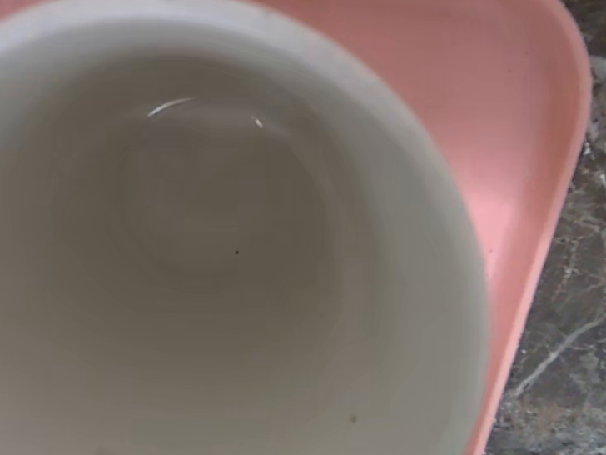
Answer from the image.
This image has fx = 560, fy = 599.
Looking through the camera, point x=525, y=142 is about 17.2 centimeters away.
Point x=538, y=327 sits 19.4 centimeters from the camera.
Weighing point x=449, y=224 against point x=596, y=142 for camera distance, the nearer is point x=449, y=224.
